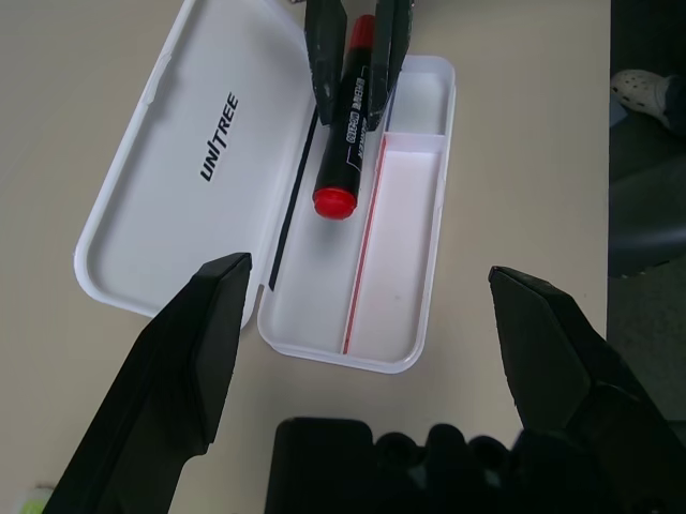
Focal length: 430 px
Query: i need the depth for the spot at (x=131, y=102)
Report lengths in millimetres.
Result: Roughly 309 millimetres.
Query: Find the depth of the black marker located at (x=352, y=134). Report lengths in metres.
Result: Roughly 0.191 metres.
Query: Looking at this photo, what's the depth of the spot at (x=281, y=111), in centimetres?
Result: Roughly 25.7 centimetres.
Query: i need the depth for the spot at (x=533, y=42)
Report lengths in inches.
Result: Roughly 10.9 inches.
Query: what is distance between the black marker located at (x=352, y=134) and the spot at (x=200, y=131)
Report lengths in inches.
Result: Roughly 3.2 inches.
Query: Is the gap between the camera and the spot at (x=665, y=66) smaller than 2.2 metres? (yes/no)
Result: Yes.
